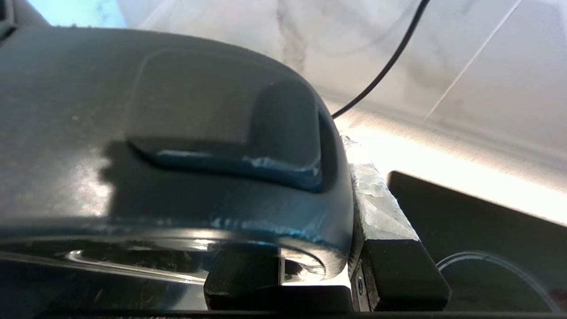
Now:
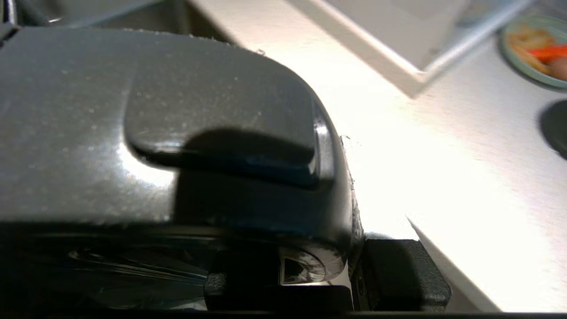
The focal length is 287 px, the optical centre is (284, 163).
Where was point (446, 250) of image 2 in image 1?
out of view
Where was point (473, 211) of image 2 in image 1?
out of view
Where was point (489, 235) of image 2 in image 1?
out of view
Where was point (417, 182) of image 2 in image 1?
out of view
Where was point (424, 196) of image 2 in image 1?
out of view
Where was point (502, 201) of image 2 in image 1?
out of view
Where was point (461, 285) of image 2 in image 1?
out of view
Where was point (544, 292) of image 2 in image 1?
out of view
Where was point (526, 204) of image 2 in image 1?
out of view
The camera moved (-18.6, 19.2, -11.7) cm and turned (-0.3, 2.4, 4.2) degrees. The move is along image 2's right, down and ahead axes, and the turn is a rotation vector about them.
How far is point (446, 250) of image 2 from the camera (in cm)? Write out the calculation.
Same point in image 1: out of view, so can't triangulate
Depth ~ 38.6 cm
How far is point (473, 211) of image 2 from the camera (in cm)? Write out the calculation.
Same point in image 1: out of view, so can't triangulate
Depth ~ 41.3 cm
